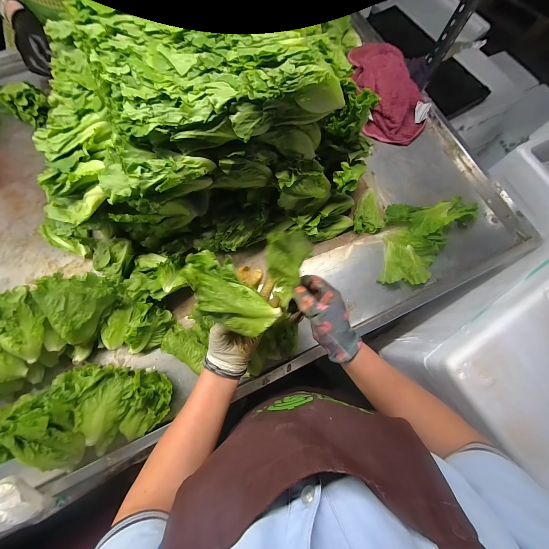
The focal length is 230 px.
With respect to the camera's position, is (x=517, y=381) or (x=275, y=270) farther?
(x=517, y=381)

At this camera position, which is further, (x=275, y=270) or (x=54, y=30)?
(x=54, y=30)

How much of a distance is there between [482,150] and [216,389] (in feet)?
6.066

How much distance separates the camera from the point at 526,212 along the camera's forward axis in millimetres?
696

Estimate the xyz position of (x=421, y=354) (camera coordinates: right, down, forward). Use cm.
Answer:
(27.0, 14.6, 42.8)

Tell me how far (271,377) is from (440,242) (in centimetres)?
47.0

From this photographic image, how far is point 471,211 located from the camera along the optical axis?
529 millimetres

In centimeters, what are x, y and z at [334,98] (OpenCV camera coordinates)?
(8.7, -25.4, 33.8)

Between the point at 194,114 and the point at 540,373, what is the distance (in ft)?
2.074

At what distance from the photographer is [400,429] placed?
248mm

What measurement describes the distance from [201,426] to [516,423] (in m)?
0.457

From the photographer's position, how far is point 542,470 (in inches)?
12.91

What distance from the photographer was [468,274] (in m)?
0.518

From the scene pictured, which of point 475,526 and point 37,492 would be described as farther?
point 37,492

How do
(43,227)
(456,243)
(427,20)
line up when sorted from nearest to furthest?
1. (43,227)
2. (456,243)
3. (427,20)

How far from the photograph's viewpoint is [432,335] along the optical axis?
462mm

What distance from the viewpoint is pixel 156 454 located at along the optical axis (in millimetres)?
314

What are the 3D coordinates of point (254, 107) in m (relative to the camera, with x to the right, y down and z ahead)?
(-0.026, -0.217, 0.303)

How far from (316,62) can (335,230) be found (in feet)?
0.996

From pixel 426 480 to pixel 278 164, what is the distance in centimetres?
42.6

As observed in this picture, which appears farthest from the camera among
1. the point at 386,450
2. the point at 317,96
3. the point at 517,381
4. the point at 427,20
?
the point at 427,20

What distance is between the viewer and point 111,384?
405mm

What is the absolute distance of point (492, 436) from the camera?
13.44 inches
